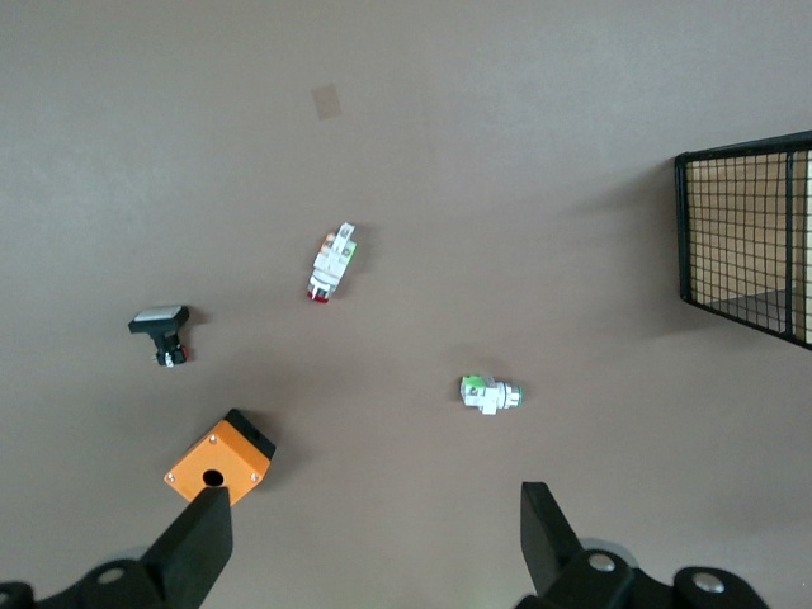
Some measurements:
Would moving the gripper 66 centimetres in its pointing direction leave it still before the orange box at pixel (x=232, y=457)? no
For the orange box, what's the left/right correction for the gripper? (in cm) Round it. Best guess: 17 centimetres left.
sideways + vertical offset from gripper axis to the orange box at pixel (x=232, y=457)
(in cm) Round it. Go 17 centimetres left and 12 centimetres down.
